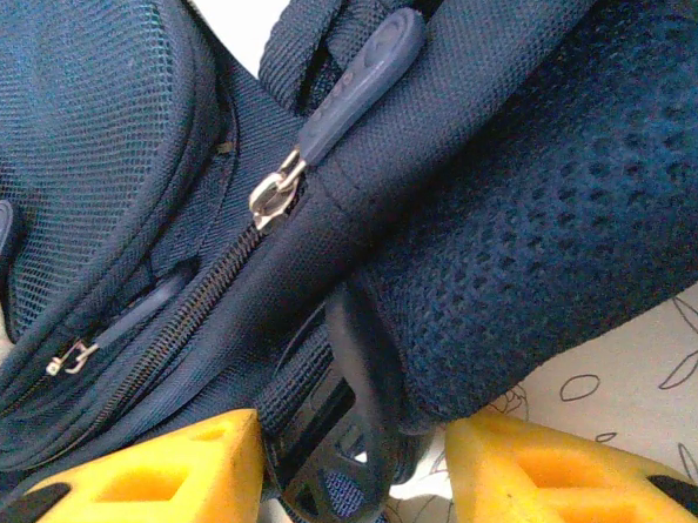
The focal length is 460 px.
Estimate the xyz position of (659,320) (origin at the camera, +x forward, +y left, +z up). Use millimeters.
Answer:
(88, -60, -11)

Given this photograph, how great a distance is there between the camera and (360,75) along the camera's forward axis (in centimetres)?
6.9

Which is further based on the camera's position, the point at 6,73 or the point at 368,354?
the point at 6,73

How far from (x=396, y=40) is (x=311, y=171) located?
2.4 cm

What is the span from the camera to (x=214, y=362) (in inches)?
3.89

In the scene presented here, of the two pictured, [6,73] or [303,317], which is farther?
[6,73]

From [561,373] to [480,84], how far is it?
0.065m

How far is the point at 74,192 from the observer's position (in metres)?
0.115

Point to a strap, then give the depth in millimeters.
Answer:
[358, 366], 68 millimeters

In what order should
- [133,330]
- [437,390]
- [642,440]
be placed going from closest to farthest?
[437,390], [642,440], [133,330]

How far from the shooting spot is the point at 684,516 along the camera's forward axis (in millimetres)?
55

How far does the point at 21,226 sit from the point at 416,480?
12.7 centimetres

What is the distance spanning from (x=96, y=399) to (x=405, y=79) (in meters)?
0.108

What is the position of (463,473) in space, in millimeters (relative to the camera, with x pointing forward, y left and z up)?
(82, -21, -38)

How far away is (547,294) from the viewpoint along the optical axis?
57 mm

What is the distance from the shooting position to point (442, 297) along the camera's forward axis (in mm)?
63

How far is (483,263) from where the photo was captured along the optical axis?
0.060 metres

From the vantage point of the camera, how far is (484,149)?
6.9 centimetres
